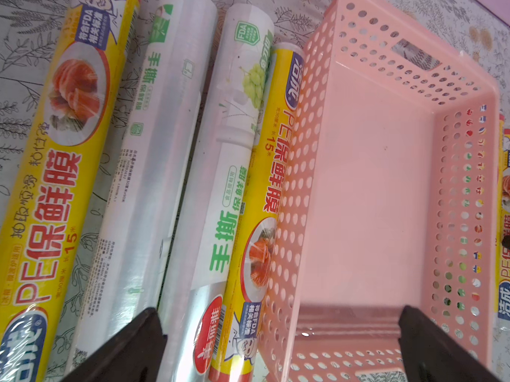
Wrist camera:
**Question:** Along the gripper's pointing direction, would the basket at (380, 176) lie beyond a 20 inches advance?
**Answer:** No.

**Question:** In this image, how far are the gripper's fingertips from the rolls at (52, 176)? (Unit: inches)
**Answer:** 6.6

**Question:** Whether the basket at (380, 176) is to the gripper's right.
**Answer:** Yes.

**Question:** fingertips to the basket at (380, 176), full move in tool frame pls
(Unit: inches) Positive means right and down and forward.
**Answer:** 4.8, 2.5, 8.9

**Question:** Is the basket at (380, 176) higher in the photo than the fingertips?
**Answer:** Yes.

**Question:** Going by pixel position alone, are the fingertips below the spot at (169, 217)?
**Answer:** Yes.

